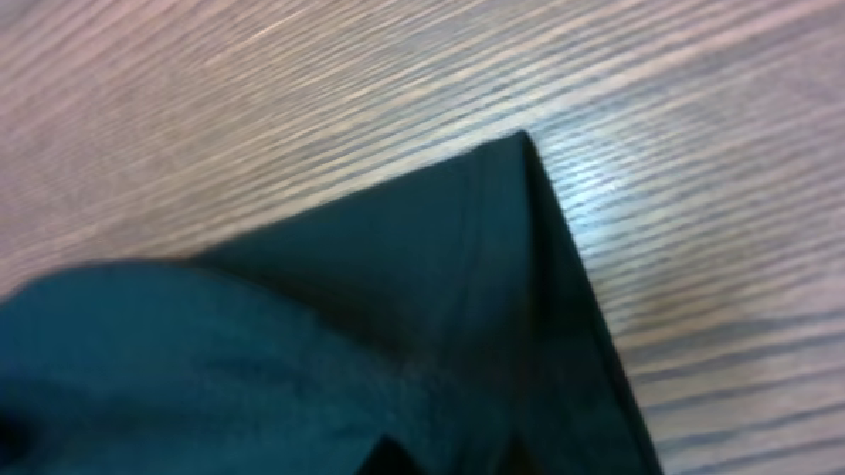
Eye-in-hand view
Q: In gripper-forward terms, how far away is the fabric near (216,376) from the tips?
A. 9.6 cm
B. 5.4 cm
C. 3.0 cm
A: A.
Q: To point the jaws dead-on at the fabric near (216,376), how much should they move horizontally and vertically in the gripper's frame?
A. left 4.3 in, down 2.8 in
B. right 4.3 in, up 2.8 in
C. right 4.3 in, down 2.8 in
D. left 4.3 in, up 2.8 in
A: A.
